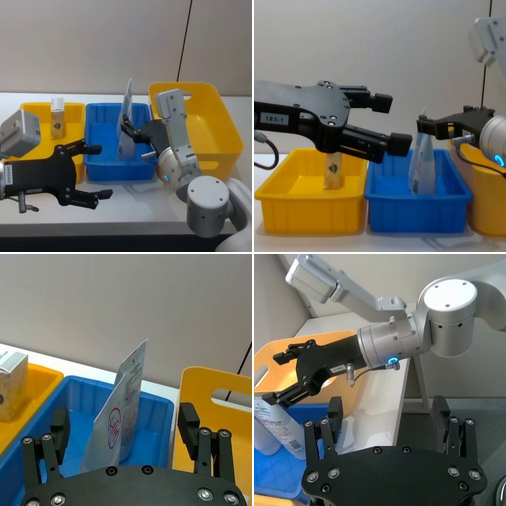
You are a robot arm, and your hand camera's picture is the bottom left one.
Out of the slim tan carton at column 7, row 387 and the tall pale blue-white pouch at column 118, row 417, which is closer in?
the tall pale blue-white pouch
Can you see whether the spot at pixel column 73, row 346 or the spot at pixel column 23, row 425 is farther from the camera?
the spot at pixel column 73, row 346
Could you work out the distance between the slim tan carton at column 7, row 387 and the tall pale blue-white pouch at column 118, row 417? Round it.
18 centimeters
Which is further off, the spot at pixel column 112, row 290 or the spot at pixel column 47, row 425?
the spot at pixel column 112, row 290
Tell me the distance between the camera and the spot at pixel column 236, row 419. Round it.
42 centimeters
Verify: the spot at pixel column 142, row 288 has smaller depth from the camera than the spot at pixel column 56, row 363.
yes
How much distance lies between the spot at pixel column 47, row 425 and the spot at pixel column 73, row 346, point to point? Round it.
26 centimeters
